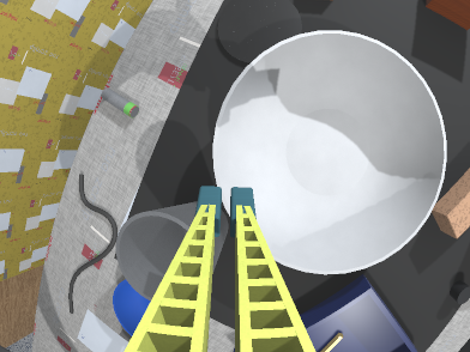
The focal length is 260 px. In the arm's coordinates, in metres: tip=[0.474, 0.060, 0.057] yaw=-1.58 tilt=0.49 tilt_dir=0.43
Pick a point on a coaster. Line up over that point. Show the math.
Coaster: at (257, 24)
Spot straight below the gripper: (251, 176)
Offset right in the image: about 0.003 m
Offset up in the image: about 0.149 m
Image right, in the arm's axes = (cos(yaw), sin(yaw)) = (cos(-1.58), sin(-1.58)) = (-0.009, -1.000)
Image up, in the arm's axes = (-sin(yaw), cos(yaw)) = (1.000, -0.009)
Move = offset right * image right + offset up * image up = 0.003 * (-0.009, -1.000) + 0.149 * (1.000, -0.009) = (0.149, -0.004) m
Goal = tip + move = (0.474, 0.060) + (0.149, -0.004) = (0.623, 0.056) m
Distance to move = sqrt(0.149^2 + (-0.004)^2) = 0.149 m
Lined up before moving (within 0.02 m)? 0.149 >= 0.02, so no
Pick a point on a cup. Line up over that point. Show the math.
Cup: at (157, 244)
Spot straight below the gripper: (251, 176)
Offset right in the image: about -0.075 m
Offset up in the image: about -0.062 m
Image right, in the arm's axes = (cos(yaw), sin(yaw)) = (cos(-1.58), sin(-1.58)) = (-0.009, -1.000)
Image up, in the arm's axes = (-sin(yaw), cos(yaw)) = (1.000, -0.009)
Move = offset right * image right + offset up * image up = -0.075 * (-0.009, -1.000) + (-0.062) * (1.000, -0.009) = (-0.061, 0.076) m
Goal = tip + move = (0.474, 0.060) + (-0.061, 0.076) = (0.413, 0.136) m
Distance to move = sqrt((-0.061)^2 + 0.076^2) = 0.097 m
Lined up before moving (within 0.02 m)? 0.097 >= 0.02, so no
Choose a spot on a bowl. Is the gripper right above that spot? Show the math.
Bowl: at (332, 150)
Spot straight below the gripper: (251, 176)
Offset right in the image: about 0.072 m
Offset up in the image: about 0.024 m
Image right, in the arm's axes = (cos(yaw), sin(yaw)) = (cos(-1.58), sin(-1.58)) = (-0.009, -1.000)
Image up, in the arm's axes = (-sin(yaw), cos(yaw)) = (1.000, -0.009)
Move = offset right * image right + offset up * image up = 0.072 * (-0.009, -1.000) + 0.024 * (1.000, -0.009) = (0.023, -0.072) m
Goal = tip + move = (0.474, 0.060) + (0.023, -0.072) = (0.497, -0.012) m
Distance to move = sqrt(0.023^2 + (-0.072)^2) = 0.076 m
Lined up (within 0.02 m)? 0.076 >= 0.02, so no
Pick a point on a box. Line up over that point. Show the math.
Box: at (467, 199)
Spot straight below the gripper: (251, 176)
Offset right in the image: about 0.208 m
Offset up in the image: about -0.021 m
Image right, in the arm's axes = (cos(yaw), sin(yaw)) = (cos(-1.58), sin(-1.58)) = (-0.009, -1.000)
Image up, in the arm's axes = (-sin(yaw), cos(yaw)) = (1.000, -0.009)
Move = offset right * image right + offset up * image up = 0.208 * (-0.009, -1.000) + (-0.021) * (1.000, -0.009) = (-0.023, -0.208) m
Goal = tip + move = (0.474, 0.060) + (-0.023, -0.208) = (0.451, -0.148) m
Distance to move = sqrt((-0.023)^2 + (-0.208)^2) = 0.209 m
Lined up before moving (within 0.02 m)? 0.209 >= 0.02, so no
